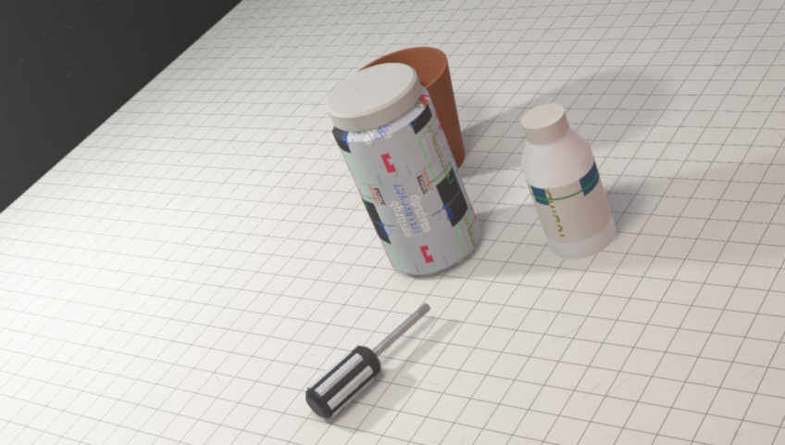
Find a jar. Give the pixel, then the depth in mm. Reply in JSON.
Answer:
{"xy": [404, 169], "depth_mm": 849}

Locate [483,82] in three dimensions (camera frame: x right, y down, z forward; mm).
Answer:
(83, -128, 1118)

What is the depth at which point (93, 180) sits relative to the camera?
1.239 metres

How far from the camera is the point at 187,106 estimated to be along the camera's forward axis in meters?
1.305

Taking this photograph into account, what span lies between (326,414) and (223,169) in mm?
411

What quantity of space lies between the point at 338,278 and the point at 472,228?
0.116 metres

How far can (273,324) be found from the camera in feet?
3.041

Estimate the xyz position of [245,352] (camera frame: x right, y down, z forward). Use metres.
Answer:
(-0.109, 0.096, 0.910)

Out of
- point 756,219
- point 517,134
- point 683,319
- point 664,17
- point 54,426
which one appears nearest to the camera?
point 683,319

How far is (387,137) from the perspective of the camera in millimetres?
835

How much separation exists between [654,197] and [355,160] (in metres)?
0.219

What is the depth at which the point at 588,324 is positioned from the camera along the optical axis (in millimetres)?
802

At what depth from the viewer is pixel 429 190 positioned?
0.863 m

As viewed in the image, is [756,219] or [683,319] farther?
[756,219]

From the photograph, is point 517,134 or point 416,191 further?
point 517,134

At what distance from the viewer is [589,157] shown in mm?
829

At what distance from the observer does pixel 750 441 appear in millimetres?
677

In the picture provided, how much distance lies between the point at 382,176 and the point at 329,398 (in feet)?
0.521
